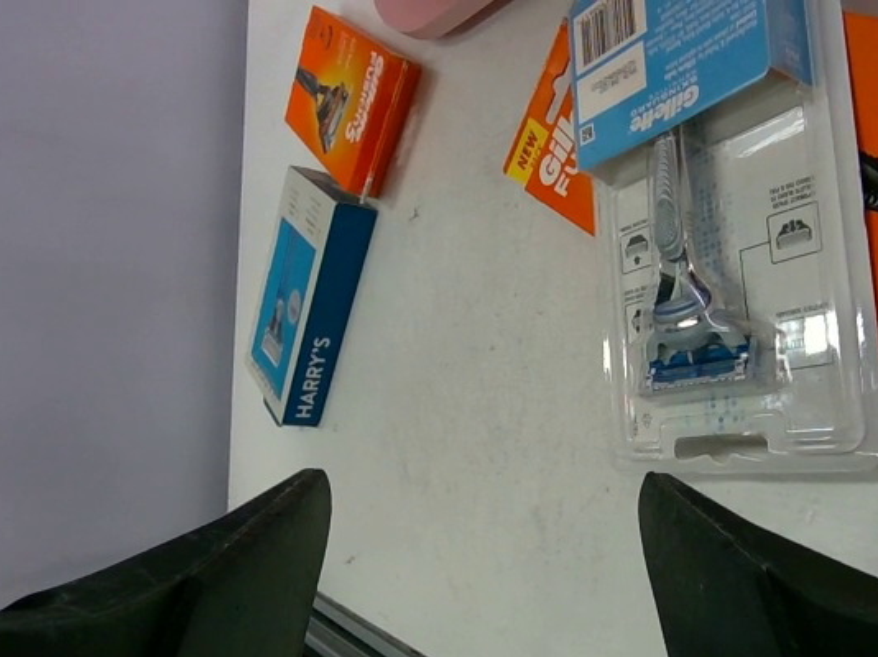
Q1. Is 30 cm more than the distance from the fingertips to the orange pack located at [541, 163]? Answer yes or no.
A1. Yes

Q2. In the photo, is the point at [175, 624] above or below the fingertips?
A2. Below

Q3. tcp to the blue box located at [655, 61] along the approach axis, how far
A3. 14.7 cm

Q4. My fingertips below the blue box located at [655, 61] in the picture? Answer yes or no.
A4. Yes

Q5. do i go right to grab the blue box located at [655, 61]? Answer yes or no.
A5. Yes

